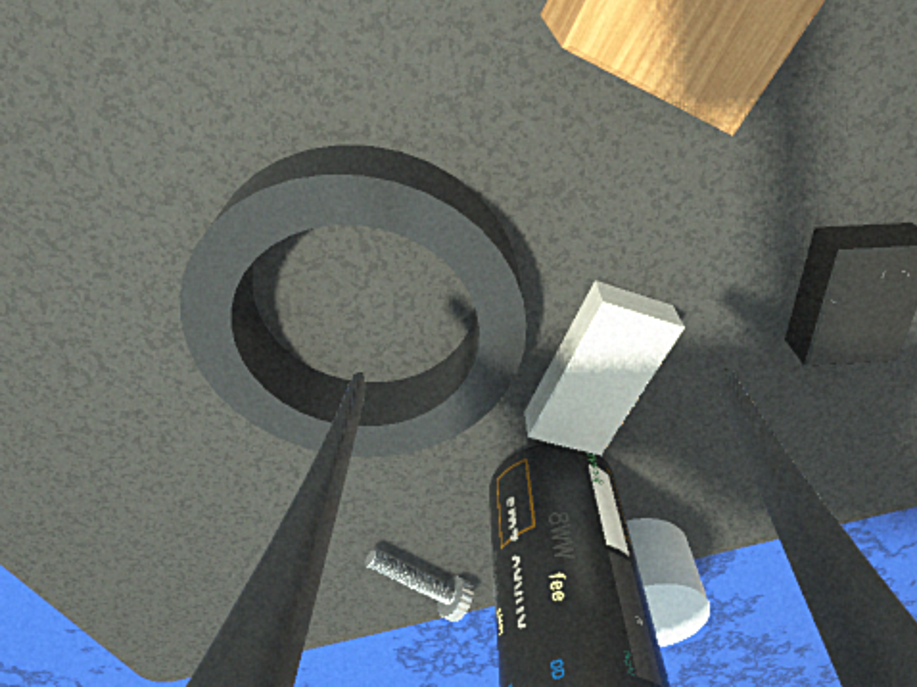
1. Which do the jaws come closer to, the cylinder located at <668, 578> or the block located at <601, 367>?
the block
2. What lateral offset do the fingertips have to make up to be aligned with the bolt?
left: 3.4 centimeters
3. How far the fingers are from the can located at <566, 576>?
8.3 centimeters
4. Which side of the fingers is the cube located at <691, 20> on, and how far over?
right: 2.9 centimeters
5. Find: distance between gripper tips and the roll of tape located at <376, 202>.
6.6 centimeters
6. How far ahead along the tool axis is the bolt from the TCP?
5.0 centimeters
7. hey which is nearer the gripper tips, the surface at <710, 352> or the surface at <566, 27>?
the surface at <566, 27>
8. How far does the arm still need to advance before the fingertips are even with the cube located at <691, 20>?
2.2 centimeters
